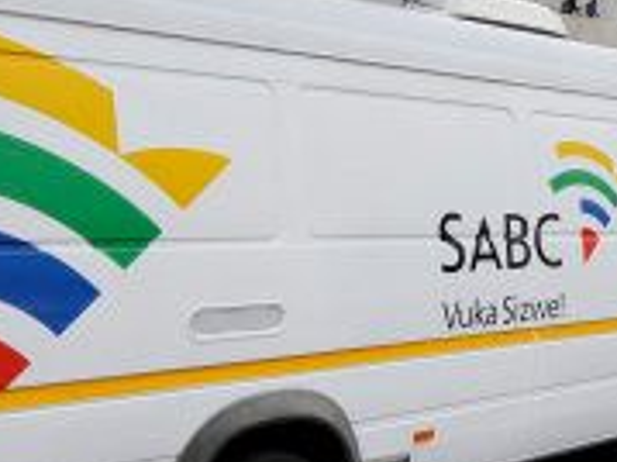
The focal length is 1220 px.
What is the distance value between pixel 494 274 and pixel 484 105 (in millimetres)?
780

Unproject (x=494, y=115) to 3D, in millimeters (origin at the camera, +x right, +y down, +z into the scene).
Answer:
(859, -532, 5636)

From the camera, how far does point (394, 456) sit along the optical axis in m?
5.21

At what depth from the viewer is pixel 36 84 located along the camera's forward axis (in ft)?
13.9

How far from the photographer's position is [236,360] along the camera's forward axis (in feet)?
15.4

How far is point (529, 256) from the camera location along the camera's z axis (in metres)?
5.77

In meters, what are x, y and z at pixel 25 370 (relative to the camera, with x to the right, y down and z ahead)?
(-0.86, 0.43, 4.19)

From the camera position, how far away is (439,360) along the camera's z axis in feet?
17.7

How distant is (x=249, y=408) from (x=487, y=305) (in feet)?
4.56

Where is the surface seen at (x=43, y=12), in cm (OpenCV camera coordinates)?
(-85, -73, 427)

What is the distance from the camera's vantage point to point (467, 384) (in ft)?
18.1

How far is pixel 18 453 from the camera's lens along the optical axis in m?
4.21

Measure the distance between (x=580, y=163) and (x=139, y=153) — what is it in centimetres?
252

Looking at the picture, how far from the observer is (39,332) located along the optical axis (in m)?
4.21

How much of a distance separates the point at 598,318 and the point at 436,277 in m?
1.21

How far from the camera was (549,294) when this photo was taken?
5.87 meters

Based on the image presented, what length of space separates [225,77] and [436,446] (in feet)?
6.16
